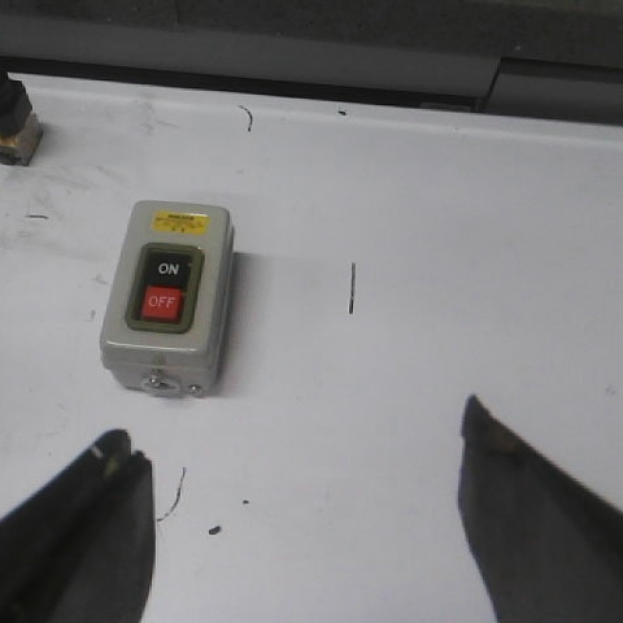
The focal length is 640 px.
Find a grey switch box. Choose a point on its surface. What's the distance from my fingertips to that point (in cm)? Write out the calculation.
Where the fingertips would meet: at (305, 471), depth ≈ 11.7 cm
Grey switch box: at (165, 321), depth ≈ 31.6 cm
Forward = object depth − fingertip depth = 31.6 − 11.7 = 19.9 cm
Right of the fingertips ≈ -6.4 cm
Down from the fingertips ≈ -2.0 cm
Total distance = √(forward² + right² + down²) = √(19.9² + (-6.4)² + (-2.0)²) = 21.0 cm
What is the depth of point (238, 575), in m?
0.305
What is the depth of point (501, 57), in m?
0.443
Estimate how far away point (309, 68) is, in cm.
46.9
